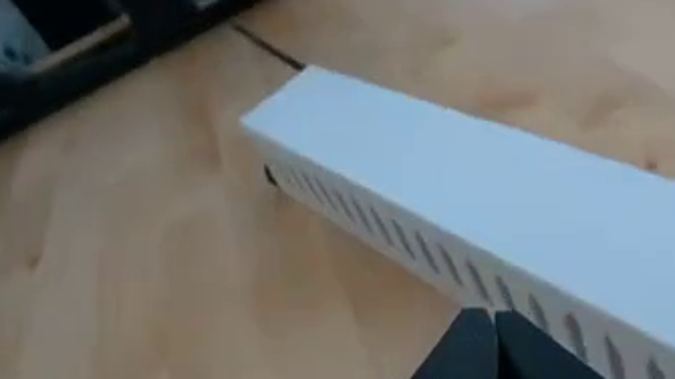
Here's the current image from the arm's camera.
Question: What is the depth value of point 647,35? (in centimeters) No need to be exact. Answer in JSON.
Answer: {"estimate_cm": 34}

Question: the depth at point 514,329? (in centimeters) No need to be exact. Answer in JSON.
Answer: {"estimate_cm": 9}

Question: Point 146,265 is how far from the camera? (in centimeters) No need to be exact. Answer in JSON.
Answer: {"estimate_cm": 37}

